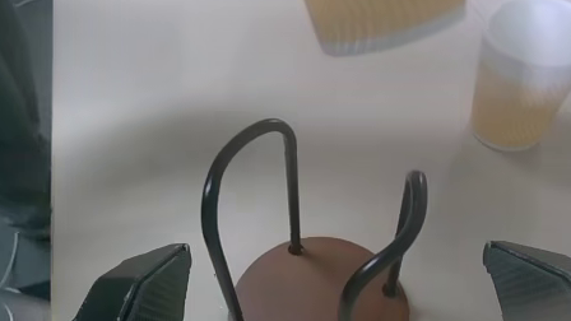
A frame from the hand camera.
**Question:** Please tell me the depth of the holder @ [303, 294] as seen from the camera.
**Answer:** 290 mm.

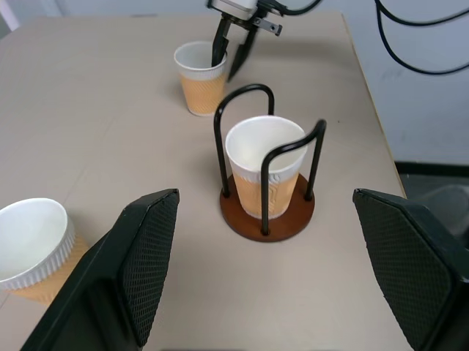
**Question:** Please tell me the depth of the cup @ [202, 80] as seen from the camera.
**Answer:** 383 mm.

